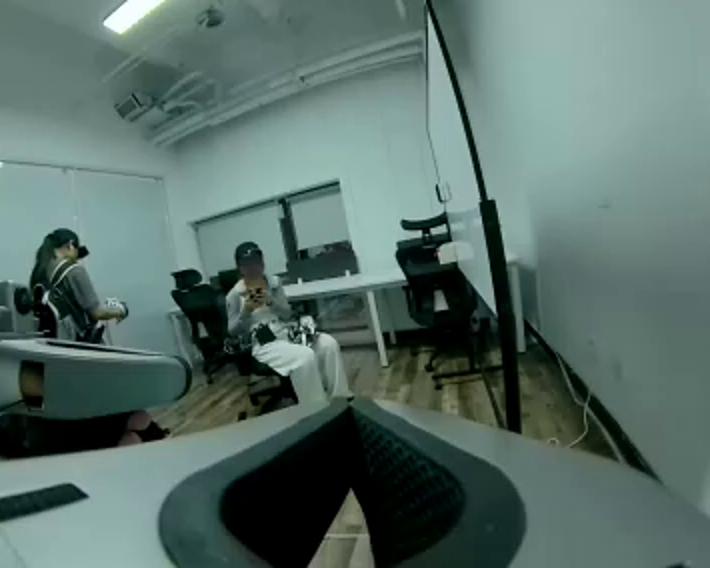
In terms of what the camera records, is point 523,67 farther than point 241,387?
No

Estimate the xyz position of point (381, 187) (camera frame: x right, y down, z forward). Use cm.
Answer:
(26.3, -96.6, 290.5)

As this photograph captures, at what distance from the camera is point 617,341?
105.9 centimetres

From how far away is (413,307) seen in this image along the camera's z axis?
241.6 centimetres

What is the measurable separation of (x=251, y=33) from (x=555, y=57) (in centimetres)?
307.5

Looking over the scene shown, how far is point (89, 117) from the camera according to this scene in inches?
90.89

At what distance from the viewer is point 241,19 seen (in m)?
2.300

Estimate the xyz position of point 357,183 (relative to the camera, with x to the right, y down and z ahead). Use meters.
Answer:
(0.022, -1.027, 2.959)

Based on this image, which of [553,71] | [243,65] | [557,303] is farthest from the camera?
[243,65]

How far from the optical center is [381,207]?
9.647 ft

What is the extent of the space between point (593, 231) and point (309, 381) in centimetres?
165.7

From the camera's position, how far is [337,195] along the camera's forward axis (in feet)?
10.199

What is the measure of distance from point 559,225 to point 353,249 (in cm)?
197.4

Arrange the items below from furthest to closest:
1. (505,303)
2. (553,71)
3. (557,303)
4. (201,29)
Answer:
(201,29) → (557,303) → (553,71) → (505,303)

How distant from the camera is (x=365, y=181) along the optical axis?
2.935 m

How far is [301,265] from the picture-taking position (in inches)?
125.10

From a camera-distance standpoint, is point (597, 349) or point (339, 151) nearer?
point (597, 349)

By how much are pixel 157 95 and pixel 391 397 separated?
169.29 inches

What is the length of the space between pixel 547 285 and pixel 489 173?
1291 millimetres

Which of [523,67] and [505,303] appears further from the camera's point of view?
[523,67]

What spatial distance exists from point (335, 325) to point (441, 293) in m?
1.673

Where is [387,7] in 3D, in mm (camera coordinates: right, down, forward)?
(359, -2918, 2428)

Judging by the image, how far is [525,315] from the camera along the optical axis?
251.0 cm
